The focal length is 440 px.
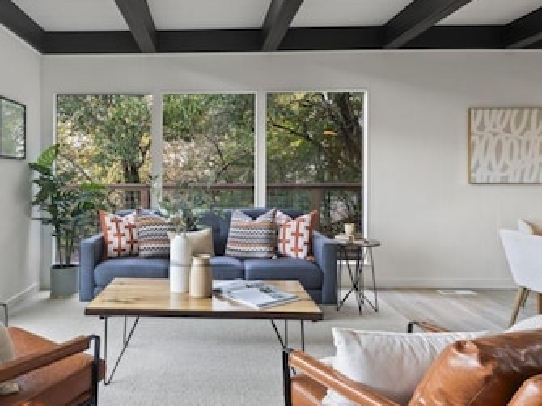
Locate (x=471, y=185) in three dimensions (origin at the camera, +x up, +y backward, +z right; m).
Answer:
(0.21, -5.19, 2.08)

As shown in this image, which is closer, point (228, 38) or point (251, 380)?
point (251, 380)

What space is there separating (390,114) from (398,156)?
463 mm

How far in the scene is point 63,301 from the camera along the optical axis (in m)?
4.03

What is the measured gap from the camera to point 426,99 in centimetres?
508

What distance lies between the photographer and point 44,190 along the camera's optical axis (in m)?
4.11

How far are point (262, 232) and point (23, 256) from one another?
2.37 m

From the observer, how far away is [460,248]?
5213 mm

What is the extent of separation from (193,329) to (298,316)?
1.23 metres

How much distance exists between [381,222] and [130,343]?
3.05m

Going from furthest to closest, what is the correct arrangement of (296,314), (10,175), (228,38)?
(228,38) > (10,175) > (296,314)

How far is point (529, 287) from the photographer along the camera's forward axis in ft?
12.2

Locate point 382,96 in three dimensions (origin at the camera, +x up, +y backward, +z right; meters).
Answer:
(1.17, -5.01, 1.15)

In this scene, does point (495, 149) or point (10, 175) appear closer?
point (10, 175)

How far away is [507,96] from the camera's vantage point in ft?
17.1

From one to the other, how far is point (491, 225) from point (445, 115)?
128 centimetres

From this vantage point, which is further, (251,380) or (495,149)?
(495,149)

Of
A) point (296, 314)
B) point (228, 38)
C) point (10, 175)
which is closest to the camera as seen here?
point (296, 314)

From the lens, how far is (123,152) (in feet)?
15.7

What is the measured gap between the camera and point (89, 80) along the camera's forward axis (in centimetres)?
453

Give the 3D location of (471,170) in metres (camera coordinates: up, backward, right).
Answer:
(0.36, -5.17, 2.07)

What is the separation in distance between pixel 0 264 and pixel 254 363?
2395mm

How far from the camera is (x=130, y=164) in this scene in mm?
4809
